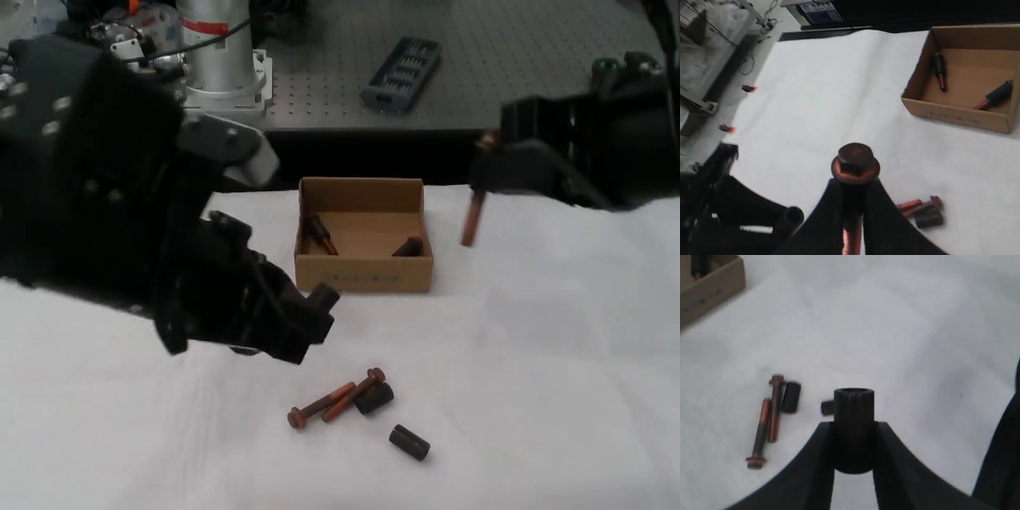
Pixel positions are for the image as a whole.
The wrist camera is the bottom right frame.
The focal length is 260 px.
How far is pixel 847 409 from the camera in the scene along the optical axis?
0.346 feet

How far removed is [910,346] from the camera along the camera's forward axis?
1.323ft

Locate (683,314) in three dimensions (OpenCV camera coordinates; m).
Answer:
(-0.183, -0.062, 0.290)

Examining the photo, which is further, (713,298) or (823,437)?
(713,298)

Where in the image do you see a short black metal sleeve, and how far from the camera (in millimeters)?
[854, 406], 105 millimeters

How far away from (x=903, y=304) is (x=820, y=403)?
223 millimetres

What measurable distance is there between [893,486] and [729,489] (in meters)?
0.25

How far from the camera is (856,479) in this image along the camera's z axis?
305 millimetres

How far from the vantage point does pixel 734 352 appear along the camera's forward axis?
0.32m

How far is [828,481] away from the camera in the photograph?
94 millimetres

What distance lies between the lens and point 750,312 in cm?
35.1

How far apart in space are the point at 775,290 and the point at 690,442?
0.729ft

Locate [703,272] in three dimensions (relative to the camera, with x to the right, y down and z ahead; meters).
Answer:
(-0.185, -0.123, 0.332)

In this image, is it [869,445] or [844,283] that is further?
[844,283]

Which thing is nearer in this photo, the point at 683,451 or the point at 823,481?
the point at 823,481

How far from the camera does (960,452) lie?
0.35m

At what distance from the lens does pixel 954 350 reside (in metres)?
0.42

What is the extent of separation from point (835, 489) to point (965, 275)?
0.45 m
